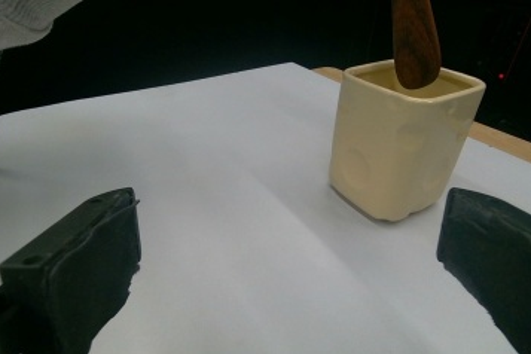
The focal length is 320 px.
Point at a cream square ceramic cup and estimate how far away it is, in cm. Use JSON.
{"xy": [400, 127], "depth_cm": 21.5}
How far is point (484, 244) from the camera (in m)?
0.07
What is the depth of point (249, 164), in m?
0.34
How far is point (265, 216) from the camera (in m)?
0.28
